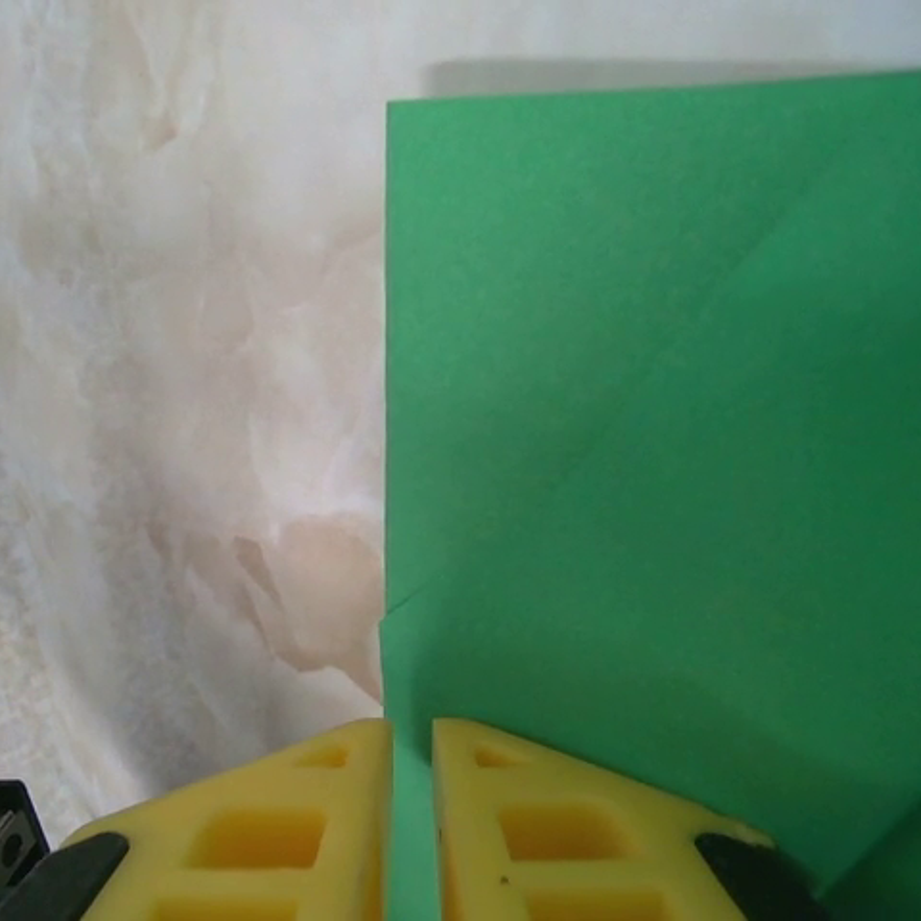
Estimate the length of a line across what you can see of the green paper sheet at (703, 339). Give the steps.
True size ≈ 6.2 cm
Edge pixels: (703, 89), (703, 801)
Apparent size = 801 − 89 = 712 px
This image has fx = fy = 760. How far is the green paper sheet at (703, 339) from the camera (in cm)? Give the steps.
Depth = focal length × true size ÷ apparent size = 760 × 6.2 ÷ 712 = 6.6 cm
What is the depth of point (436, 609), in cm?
9.0
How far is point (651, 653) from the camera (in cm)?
7.1
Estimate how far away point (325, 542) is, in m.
0.109
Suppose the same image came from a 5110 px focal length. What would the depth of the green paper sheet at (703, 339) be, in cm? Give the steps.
Depth = focal length × true size ÷ apparent size = 5110 × 6.2 ÷ 712 = 44.5 cm
